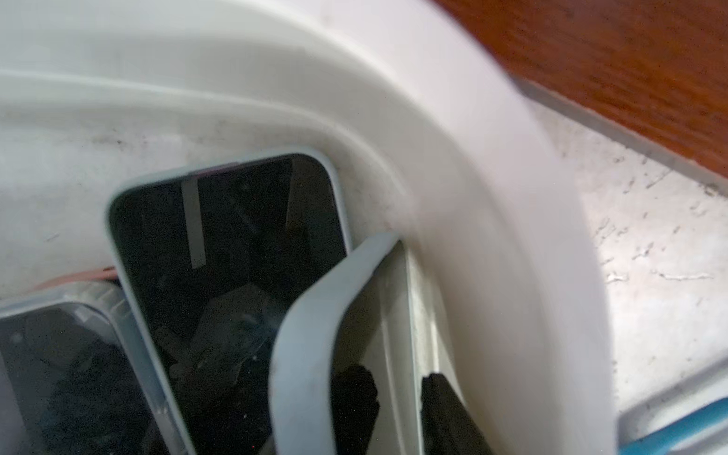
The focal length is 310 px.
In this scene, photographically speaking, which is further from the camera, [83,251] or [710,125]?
[83,251]

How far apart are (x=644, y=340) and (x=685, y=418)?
37 millimetres

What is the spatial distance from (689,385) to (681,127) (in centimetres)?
10.5

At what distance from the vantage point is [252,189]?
0.357ft

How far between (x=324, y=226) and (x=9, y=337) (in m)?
0.109

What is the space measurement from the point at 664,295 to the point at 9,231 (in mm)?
258

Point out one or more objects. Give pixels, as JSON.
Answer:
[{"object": "box wall", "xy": [489, 182]}]

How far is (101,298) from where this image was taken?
0.356 feet

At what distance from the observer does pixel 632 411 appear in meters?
0.135

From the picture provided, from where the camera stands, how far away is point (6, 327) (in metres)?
0.108

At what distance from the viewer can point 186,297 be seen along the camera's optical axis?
0.111 m

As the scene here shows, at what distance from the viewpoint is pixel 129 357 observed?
112mm

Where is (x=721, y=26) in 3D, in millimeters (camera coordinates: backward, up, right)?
(-85, 54, 104)

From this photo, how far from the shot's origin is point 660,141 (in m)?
0.096

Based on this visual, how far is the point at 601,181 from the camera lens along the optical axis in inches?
4.39

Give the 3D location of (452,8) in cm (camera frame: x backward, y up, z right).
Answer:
(-9.2, 6.2, 2.7)

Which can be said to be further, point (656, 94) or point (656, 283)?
point (656, 283)

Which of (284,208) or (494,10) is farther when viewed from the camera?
(284,208)
